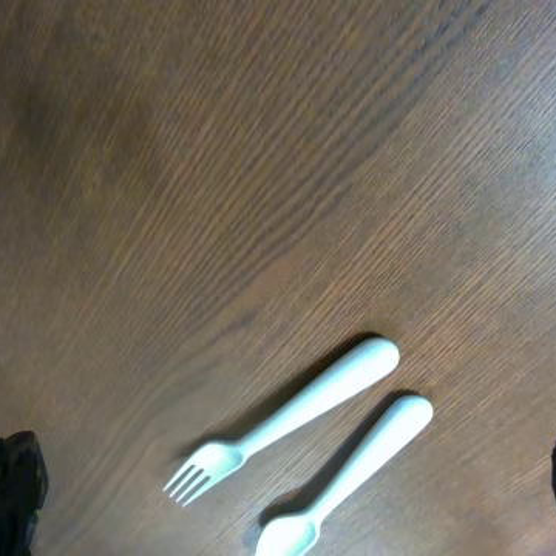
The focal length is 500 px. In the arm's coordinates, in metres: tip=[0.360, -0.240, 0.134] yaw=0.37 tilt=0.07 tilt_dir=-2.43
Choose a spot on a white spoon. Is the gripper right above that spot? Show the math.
White spoon: at (402, 417)
Going straight down, the gripper lands at: (307, 216)
Offset right in the picture ≈ 0.052 m
Offset up in the picture ≈ -0.107 m
Picture right, in the arm's axes = (cos(yaw), sin(yaw)) = (cos(0.37), sin(0.37)) = (0.932, 0.362)
Picture up, in the arm's axes = (-sin(yaw), cos(yaw)) = (-0.362, 0.932)
Move = offset right * picture right + offset up * picture up = 0.052 * (0.932, 0.362) + (-0.107) * (-0.362, 0.932) = (0.087, -0.081) m
Goal = tip + move = (0.360, -0.240) + (0.087, -0.081) = (0.447, -0.321) m
Distance to move = sqrt(0.087^2 + (-0.081)^2) = 0.119 m
Lined up (within 0.02 m)? 0.119 >= 0.02, so no
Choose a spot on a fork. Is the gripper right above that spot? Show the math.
Fork: at (371, 360)
Going straight down, the gripper lands at: (307, 216)
Offset right in the picture ≈ 0.033 m
Offset up in the picture ≈ -0.071 m
Picture right, in the arm's axes = (cos(yaw), sin(yaw)) = (cos(0.37), sin(0.37)) = (0.932, 0.362)
Picture up, in the arm's axes = (-sin(yaw), cos(yaw)) = (-0.362, 0.932)
Move = offset right * picture right + offset up * picture up = 0.033 * (0.932, 0.362) + (-0.071) * (-0.362, 0.932) = (0.056, -0.054) m
Goal = tip + move = (0.360, -0.240) + (0.056, -0.054) = (0.416, -0.294) m
Distance to move = sqrt(0.056^2 + (-0.054)^2) = 0.078 m
Lined up (within 0.02 m)? 0.078 >= 0.02, so no
